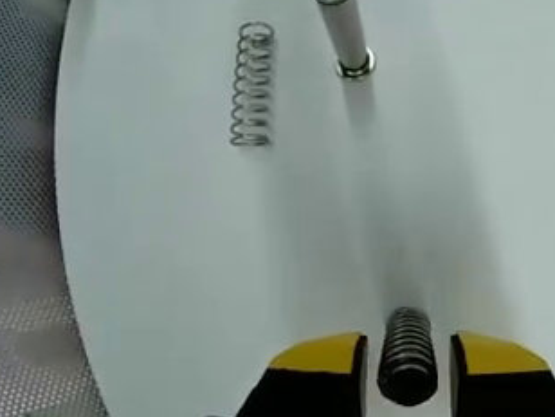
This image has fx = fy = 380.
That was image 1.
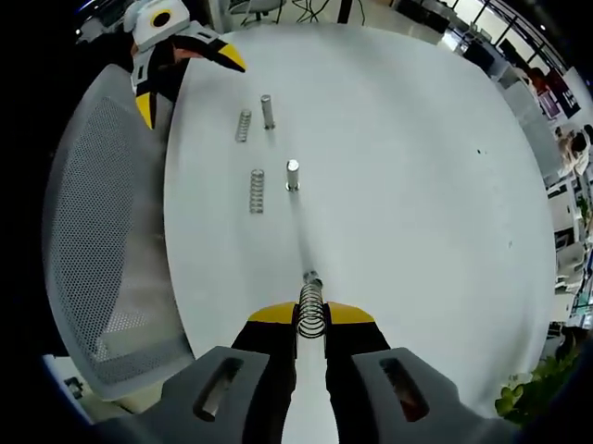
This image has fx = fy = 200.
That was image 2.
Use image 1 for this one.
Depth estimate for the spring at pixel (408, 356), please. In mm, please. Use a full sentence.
Along the camera's viewing axis, the spring at pixel (408, 356) is 101 mm out.
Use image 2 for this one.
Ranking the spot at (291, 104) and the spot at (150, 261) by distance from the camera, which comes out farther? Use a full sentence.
Of the spot at (291, 104) and the spot at (150, 261), the more distant from the viewpoint is the spot at (291, 104).
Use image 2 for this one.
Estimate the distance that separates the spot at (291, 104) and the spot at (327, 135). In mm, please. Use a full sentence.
The spot at (291, 104) and the spot at (327, 135) are 79 mm apart.
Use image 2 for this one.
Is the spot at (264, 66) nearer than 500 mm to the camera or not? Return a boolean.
true
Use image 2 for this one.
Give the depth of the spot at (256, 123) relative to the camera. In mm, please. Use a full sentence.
The photo places the spot at (256, 123) at a depth of 254 mm.
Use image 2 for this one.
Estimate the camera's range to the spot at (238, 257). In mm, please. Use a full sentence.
The spot at (238, 257) sits 215 mm from the camera.
